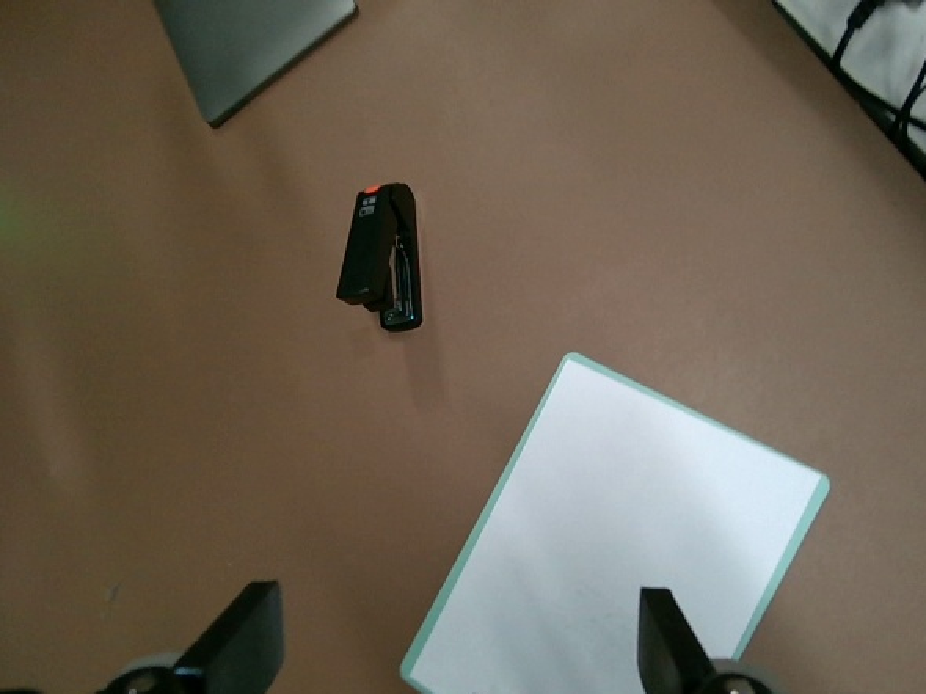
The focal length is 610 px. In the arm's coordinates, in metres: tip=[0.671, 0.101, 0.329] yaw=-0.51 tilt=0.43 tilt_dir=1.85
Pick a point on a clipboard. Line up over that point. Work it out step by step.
Clipboard: pixel (625, 493)
Where the gripper would land: (620, 528)
Gap right in the image ≈ 0.005 m
Gap up in the image ≈ 0.027 m
Image right, in the arm's axes = (cos(yaw), sin(yaw)) = (cos(-0.51), sin(-0.51)) = (0.873, -0.488)
Image up, in the arm's axes = (-sin(yaw), cos(yaw)) = (0.488, 0.873)
Move = gap right × image right + gap up × image up = 0.005 × (0.873, -0.488) + 0.027 × (0.488, 0.873) = (0.018, 0.021) m
New position = tip + move = (0.671, 0.101) + (0.018, 0.021) = (0.689, 0.122) m
Length of the move = √(0.018² + 0.021²) = 0.028 m
Lined up before moving (within 0.02 m)? 0.028 ≥ 0.02, so no
